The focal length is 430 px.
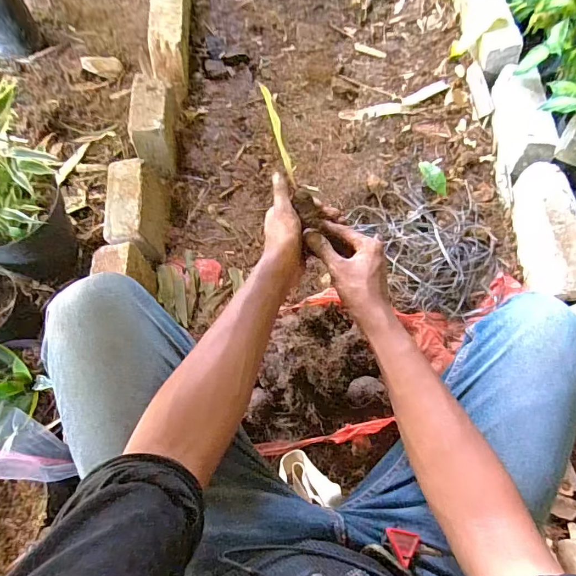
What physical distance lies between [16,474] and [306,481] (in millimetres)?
424

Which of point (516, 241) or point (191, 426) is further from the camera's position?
point (516, 241)

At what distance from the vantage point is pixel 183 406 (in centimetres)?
38.8

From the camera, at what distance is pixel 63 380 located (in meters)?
0.432

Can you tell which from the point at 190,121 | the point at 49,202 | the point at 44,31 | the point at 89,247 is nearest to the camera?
the point at 49,202

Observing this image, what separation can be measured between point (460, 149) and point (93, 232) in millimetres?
886

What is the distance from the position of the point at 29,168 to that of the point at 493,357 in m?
0.861

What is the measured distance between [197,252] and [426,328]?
0.511 m

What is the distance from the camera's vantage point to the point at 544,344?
0.458m

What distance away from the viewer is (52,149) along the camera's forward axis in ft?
3.595

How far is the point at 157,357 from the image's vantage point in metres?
0.451

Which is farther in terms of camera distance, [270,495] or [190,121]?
[190,121]

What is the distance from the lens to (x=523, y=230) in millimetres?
938

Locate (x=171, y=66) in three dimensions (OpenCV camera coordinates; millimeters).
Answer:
(-275, -514, 1101)

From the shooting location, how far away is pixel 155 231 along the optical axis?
0.912 meters

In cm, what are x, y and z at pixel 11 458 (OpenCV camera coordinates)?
(-39.8, 24.9, 60.6)

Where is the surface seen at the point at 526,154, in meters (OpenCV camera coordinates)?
(0.523, -0.283, 0.974)

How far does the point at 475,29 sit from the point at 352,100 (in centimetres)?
35.4

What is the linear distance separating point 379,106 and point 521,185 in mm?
436

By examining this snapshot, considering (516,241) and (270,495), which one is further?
(516,241)

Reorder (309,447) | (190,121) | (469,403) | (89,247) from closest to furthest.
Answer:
(469,403), (309,447), (89,247), (190,121)

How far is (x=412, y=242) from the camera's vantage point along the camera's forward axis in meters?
0.977

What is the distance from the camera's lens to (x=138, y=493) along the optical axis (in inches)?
11.66
